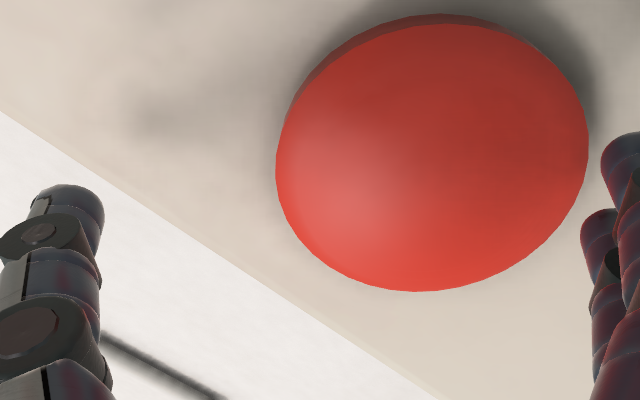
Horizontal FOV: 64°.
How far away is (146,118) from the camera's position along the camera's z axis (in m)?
0.154

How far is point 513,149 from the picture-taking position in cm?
13.8

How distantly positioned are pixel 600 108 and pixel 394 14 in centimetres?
6.6

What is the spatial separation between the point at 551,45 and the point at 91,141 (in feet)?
0.451

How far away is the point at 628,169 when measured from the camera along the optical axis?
97 millimetres

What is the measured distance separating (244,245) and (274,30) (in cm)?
7.6

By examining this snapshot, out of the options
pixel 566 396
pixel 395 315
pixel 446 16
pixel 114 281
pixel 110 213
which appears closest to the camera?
pixel 446 16

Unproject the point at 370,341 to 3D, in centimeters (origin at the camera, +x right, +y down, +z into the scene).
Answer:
(2.0, 5.7, 20.4)

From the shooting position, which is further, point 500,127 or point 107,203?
point 107,203

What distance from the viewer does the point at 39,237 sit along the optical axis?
3.91 inches

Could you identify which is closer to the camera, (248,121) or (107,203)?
(248,121)

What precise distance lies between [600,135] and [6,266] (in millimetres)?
155

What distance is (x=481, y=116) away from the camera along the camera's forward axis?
0.133m

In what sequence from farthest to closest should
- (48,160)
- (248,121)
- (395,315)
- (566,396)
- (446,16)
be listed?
(48,160) > (566,396) > (395,315) > (248,121) > (446,16)

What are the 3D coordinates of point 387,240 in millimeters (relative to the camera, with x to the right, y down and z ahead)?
(21, 12, 157)

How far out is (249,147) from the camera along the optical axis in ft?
0.518

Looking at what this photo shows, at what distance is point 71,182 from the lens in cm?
54.8

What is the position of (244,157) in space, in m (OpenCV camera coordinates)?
(-0.024, -0.013, 0.160)

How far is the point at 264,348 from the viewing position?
68.3cm

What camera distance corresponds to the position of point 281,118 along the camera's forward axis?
0.152 metres

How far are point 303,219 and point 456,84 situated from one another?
59mm

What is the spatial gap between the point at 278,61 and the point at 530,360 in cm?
15.6

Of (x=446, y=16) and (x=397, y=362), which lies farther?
(x=397, y=362)
